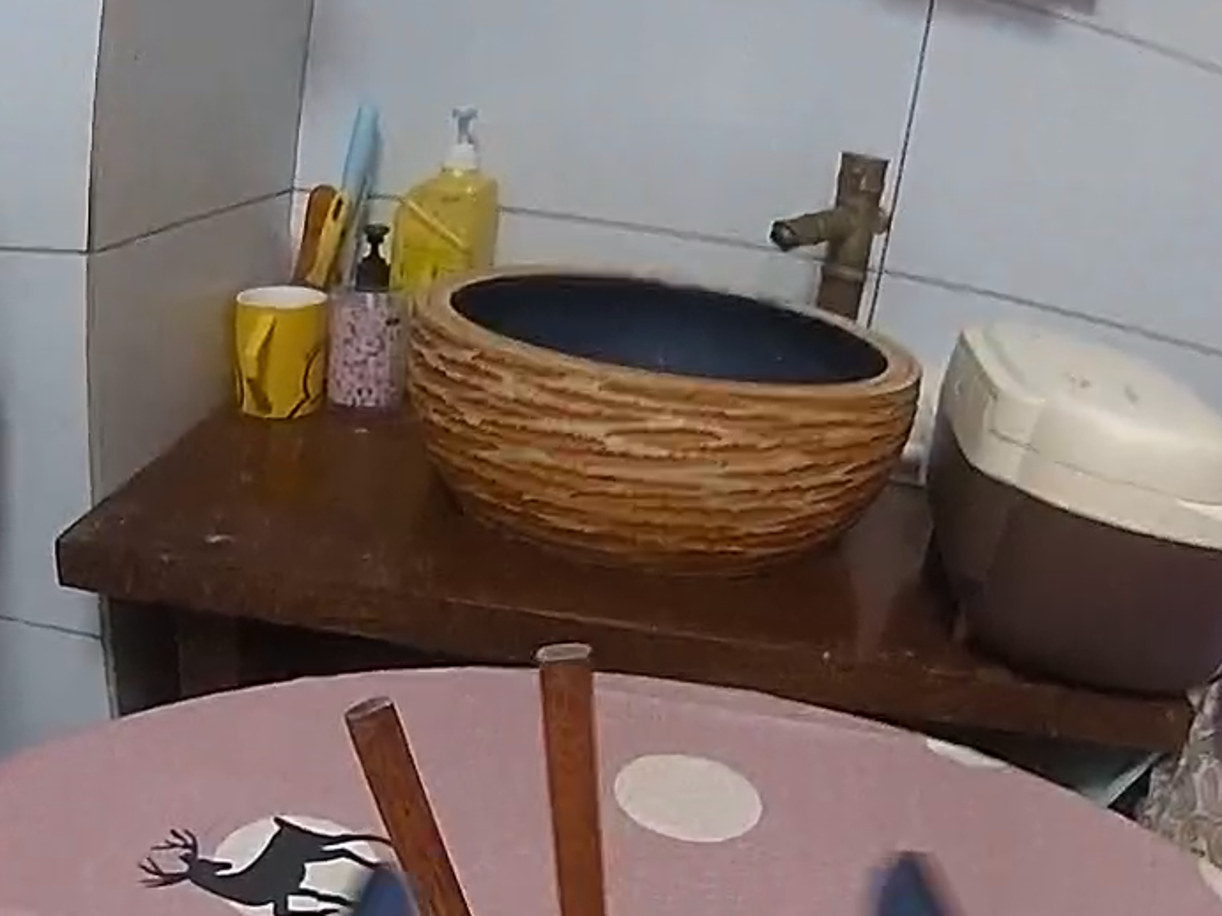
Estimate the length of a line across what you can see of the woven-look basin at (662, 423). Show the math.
Actual span ≈ 34.3 cm
Edge pixels: (407, 386), (896, 463)
Span in the image = sqrt((896 - 407)^2 + (463 - 386)^2) = 495 px
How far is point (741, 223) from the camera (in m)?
1.00
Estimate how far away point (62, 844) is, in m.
0.41
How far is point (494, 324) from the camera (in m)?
0.85
